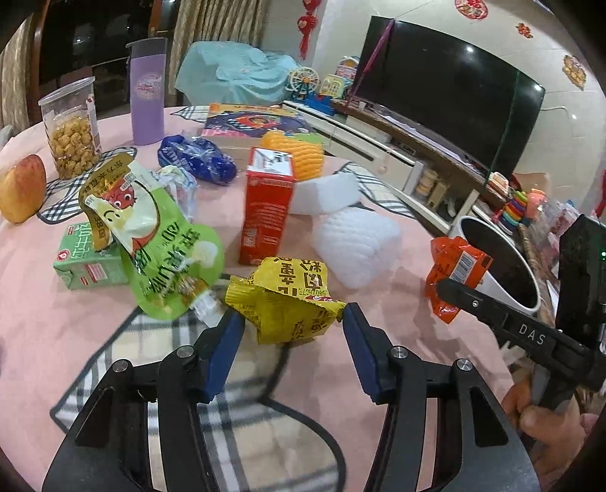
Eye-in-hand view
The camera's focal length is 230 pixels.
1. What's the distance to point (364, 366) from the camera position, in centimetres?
7.7cm.
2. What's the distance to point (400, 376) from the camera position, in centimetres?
6.2cm.
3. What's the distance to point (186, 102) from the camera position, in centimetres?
179.3cm.
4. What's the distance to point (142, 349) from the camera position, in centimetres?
12.2cm.
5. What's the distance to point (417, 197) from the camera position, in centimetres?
124.2cm.
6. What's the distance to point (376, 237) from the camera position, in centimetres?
18.0cm.
